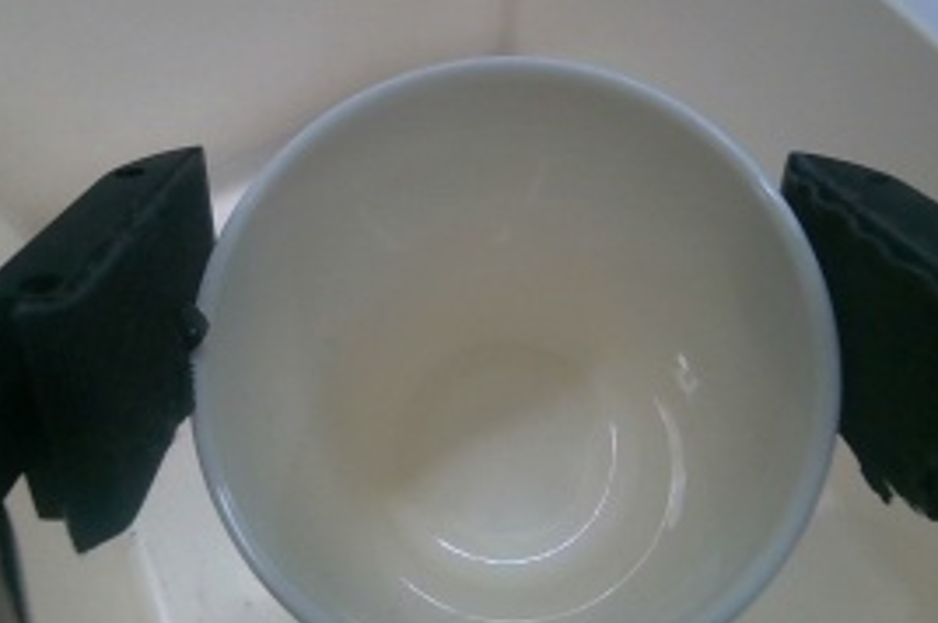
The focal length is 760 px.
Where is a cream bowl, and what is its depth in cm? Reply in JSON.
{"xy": [512, 376], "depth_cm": 12.8}
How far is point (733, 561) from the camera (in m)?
0.085
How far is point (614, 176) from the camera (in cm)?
10.4
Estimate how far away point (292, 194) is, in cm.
9.9
